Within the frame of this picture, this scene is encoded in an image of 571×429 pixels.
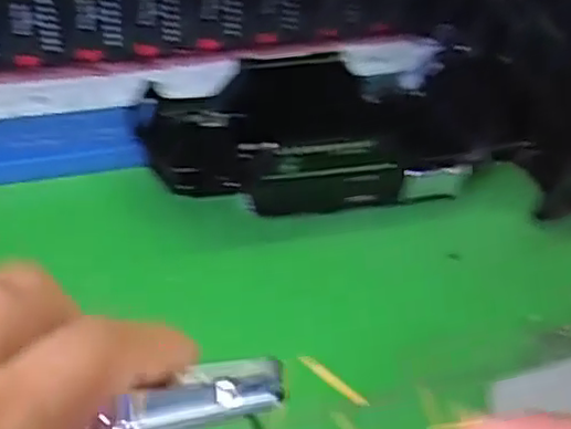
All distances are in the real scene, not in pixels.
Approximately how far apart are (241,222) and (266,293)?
0.068 metres

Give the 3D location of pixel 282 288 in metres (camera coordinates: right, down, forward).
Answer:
(-0.003, 0.056, 0.549)

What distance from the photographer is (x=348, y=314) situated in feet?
1.760

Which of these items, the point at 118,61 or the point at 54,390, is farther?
the point at 118,61

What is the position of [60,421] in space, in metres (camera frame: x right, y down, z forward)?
(-0.044, 0.040, 0.139)

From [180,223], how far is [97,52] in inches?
9.06

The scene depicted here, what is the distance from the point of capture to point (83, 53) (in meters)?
0.689

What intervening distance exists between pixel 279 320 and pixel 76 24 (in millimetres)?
341

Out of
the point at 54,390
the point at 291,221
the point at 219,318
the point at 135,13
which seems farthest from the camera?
the point at 135,13

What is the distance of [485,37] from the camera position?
0.740m

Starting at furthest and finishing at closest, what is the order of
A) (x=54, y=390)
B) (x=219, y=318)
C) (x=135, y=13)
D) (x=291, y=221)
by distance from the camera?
(x=135, y=13), (x=291, y=221), (x=219, y=318), (x=54, y=390)

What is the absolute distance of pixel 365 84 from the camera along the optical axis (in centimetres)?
67.1

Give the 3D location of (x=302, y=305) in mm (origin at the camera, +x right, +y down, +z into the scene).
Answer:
(12, 68, 542)

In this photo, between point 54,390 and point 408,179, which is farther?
point 408,179

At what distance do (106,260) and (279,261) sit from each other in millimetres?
132

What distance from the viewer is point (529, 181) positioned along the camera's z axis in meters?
0.639

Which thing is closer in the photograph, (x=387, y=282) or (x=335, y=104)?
(x=387, y=282)

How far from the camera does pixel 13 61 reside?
679 millimetres

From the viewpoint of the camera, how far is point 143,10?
67.7 centimetres

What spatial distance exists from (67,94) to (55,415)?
1.842 ft

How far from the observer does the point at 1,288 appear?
0.160 m

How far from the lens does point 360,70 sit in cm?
73.7

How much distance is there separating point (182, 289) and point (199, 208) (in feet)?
0.251
